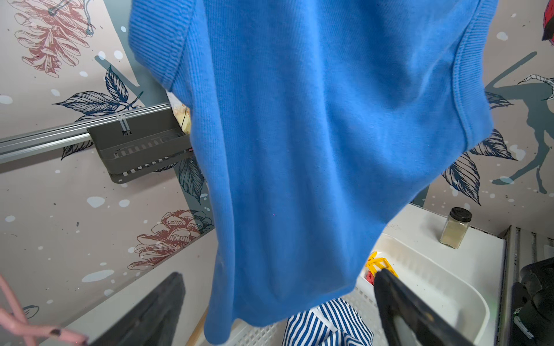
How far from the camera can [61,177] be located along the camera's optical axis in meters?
0.45

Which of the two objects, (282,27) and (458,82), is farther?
(458,82)

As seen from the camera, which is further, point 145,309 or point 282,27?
point 282,27

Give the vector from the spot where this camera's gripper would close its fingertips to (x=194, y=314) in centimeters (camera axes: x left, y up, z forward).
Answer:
(19.8, -28.2, 38.0)

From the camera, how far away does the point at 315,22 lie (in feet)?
0.41

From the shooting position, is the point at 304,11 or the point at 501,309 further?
the point at 501,309

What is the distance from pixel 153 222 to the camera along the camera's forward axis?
61.8 centimetres

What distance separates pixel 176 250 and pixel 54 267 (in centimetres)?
28.4

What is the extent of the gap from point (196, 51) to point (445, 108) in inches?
7.73

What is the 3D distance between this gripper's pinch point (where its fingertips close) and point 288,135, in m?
0.09

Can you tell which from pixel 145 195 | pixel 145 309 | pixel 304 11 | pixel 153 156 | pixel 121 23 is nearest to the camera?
pixel 145 309

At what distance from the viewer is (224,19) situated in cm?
11.9

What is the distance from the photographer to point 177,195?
65.3 cm

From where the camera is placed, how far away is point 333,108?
0.495 feet

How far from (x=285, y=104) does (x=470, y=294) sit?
560 mm

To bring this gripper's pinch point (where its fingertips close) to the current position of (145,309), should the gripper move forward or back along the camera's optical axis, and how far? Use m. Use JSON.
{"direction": "back", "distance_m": 0.026}

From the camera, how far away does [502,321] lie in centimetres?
40.4

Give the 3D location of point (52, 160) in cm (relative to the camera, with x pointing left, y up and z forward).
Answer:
(49.5, 1.8, 43.1)

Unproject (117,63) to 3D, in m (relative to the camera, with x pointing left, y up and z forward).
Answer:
(0.377, 0.237, 0.462)

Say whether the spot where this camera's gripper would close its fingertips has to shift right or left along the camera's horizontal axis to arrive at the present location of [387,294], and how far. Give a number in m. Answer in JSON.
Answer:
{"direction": "right", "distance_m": 0.045}

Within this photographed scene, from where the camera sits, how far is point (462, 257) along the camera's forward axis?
0.53 metres

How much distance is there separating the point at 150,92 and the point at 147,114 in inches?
3.63

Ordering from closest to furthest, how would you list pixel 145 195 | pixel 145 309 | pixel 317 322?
pixel 145 309
pixel 317 322
pixel 145 195

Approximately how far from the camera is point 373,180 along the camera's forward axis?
0.571 feet

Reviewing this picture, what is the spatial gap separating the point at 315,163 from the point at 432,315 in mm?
102

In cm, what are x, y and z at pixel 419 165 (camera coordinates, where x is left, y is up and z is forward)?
(-12.5, 0.3, 17.0)

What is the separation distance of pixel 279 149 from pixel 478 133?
0.17 m
